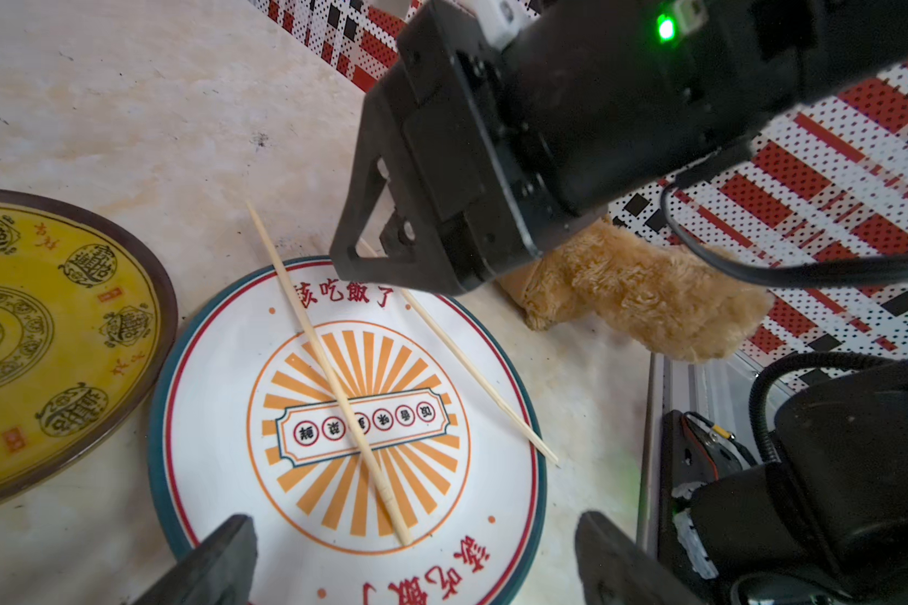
The plate located at [31, 317] sideways from the fingers: how far, in mm? No need to be exact.
left: 174
How far is the shaggy tan plush toy located at [657, 294] beyond where the jaws currently end, along the gripper axis, in mm? No need to be exact. Number only.
156
What is the current distance between the fingertips and the stick located at [377, 474], in mm? No need to be exact. Number only.
93
Is the tool tip left of the shaggy tan plush toy located at [657, 294]? True or false?
true
How should the TCP move vertically in its camera image, up or down, to point straight at the plate located at [31, 317]?
up
how much further does the gripper need to advance to be level with the plate located at [31, 317]
[mm] No need to be exact. Number only.
89
